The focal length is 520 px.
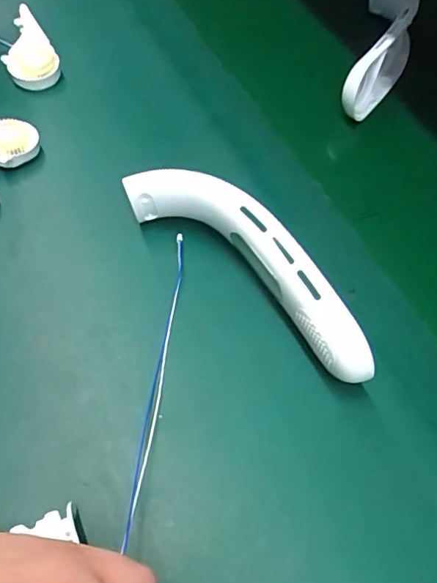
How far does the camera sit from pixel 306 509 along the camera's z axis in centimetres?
28.3

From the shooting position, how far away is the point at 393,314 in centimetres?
35.1

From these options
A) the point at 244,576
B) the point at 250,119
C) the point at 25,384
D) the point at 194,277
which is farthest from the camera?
the point at 250,119

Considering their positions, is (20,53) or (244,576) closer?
(244,576)

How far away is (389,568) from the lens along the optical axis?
0.261 meters

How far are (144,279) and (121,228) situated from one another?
0.167 ft

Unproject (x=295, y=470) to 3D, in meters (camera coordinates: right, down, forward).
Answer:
(0.045, 0.104, 0.295)

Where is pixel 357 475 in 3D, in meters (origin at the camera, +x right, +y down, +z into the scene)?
(0.080, 0.106, 0.291)

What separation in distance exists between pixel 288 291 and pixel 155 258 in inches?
4.05

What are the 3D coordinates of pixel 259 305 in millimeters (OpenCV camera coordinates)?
(27, 10, 341)

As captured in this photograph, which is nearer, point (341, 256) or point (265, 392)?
point (265, 392)

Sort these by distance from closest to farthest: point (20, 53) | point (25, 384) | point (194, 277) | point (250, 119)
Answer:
point (25, 384), point (194, 277), point (250, 119), point (20, 53)

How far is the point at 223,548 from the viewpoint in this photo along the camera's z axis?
0.266m

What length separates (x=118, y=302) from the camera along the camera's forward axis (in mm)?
346

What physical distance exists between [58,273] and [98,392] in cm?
9.5

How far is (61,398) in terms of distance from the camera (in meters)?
0.307

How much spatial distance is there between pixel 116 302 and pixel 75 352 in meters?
0.044

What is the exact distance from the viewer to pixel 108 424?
29.8 cm

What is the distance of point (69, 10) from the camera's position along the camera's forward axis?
539 mm

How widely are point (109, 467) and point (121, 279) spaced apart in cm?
13.0

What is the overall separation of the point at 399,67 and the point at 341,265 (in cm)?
25.8

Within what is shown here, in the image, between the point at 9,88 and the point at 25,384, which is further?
the point at 9,88

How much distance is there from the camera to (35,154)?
0.417 m
